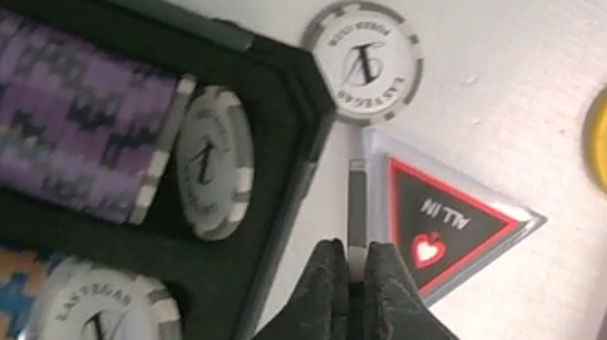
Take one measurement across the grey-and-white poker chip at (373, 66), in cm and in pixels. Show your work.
Real size ≈ 4.0 cm
Edge pixels: (342, 3), (397, 112)
Apparent size = √((397 - 342)² + (112 - 3)²) = 122 px
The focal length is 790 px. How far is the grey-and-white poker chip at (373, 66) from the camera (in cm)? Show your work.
Distance from the camera = focal length · real size / apparent size = 790 · 4.0 / 122 = 25.9 cm
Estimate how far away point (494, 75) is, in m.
0.27
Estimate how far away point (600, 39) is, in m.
0.28
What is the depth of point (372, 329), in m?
0.10
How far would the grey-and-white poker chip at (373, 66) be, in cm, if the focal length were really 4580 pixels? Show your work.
Distance from the camera = focal length · real size / apparent size = 4580 · 4.0 / 122 = 150.2 cm
